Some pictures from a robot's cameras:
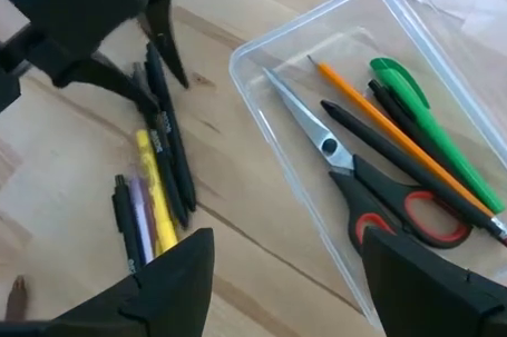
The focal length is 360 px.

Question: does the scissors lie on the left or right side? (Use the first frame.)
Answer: right

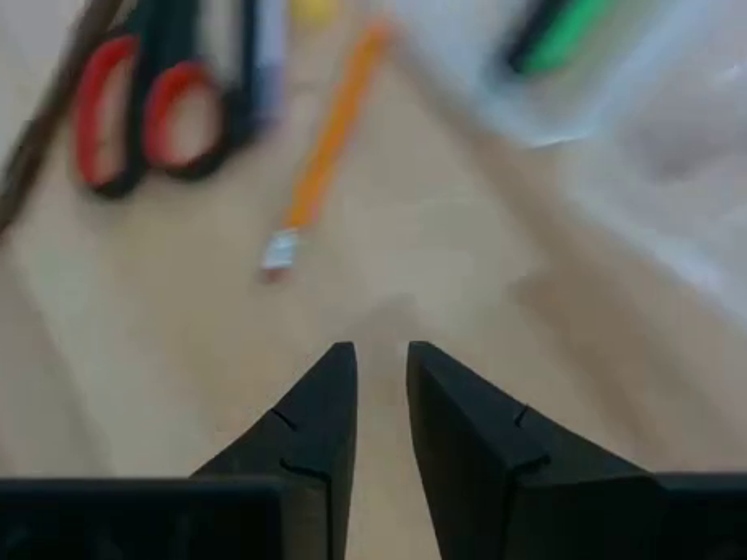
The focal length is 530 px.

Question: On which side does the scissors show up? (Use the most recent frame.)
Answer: left

